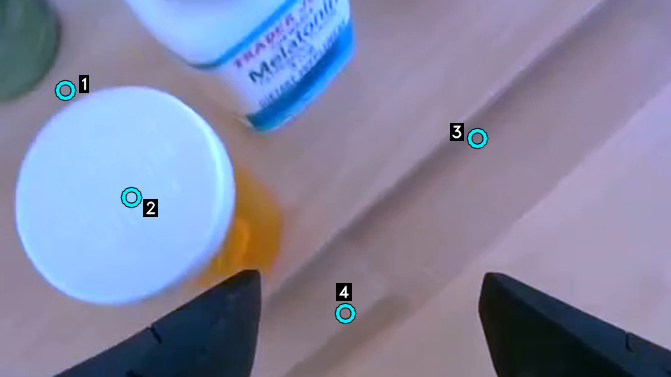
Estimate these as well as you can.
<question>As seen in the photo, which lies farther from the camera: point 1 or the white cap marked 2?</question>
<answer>Point 1.</answer>
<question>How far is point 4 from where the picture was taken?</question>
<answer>7.6in.</answer>
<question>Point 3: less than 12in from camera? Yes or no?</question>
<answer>Yes.</answer>
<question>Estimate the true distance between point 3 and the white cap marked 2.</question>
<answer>5.9in.</answer>
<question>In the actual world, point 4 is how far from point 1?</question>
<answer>5.3in.</answer>
